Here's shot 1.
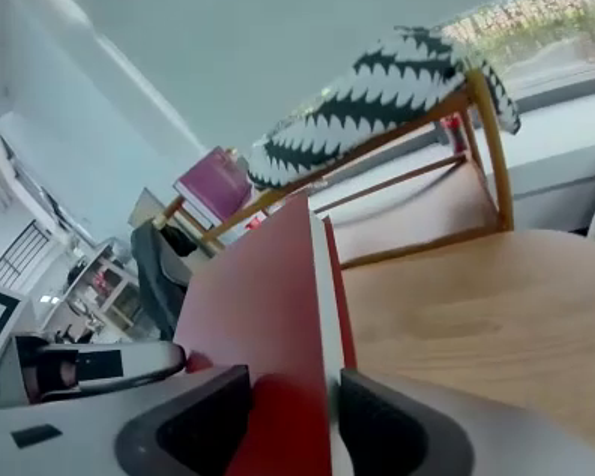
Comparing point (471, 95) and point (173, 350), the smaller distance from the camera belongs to point (173, 350).
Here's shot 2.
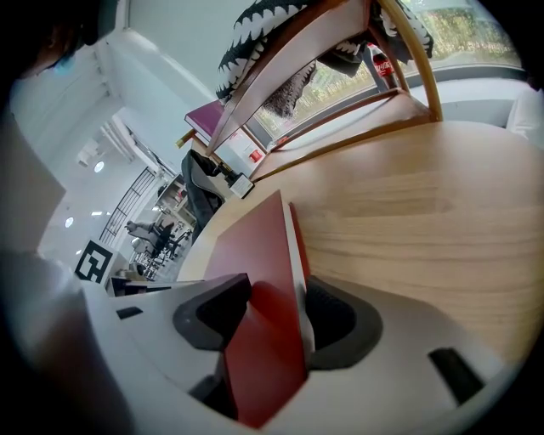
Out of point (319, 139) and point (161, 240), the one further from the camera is point (161, 240).
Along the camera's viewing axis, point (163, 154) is 72.6 in out.
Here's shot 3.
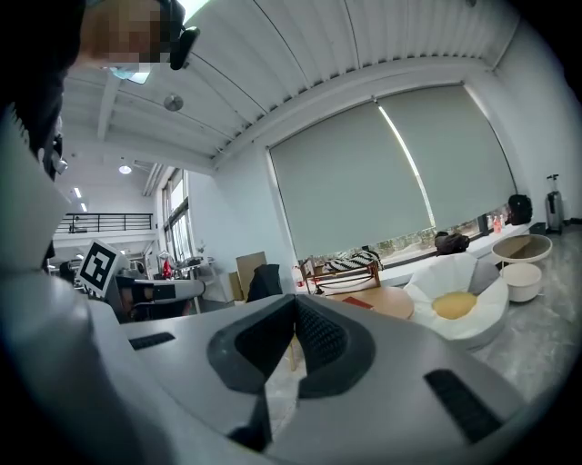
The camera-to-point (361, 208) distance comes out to 59.3 in.
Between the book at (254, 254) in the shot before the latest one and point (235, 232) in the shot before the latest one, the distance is 2.2 in.
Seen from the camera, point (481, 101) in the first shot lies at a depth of 8.4 in.
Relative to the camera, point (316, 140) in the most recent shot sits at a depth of 66.6 in.
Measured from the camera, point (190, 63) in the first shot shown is 29.4 in away.
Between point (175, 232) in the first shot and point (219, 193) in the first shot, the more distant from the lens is point (175, 232) in the first shot.
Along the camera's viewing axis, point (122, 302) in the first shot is 89.4 in out.
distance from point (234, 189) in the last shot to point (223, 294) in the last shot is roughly 70.6 in
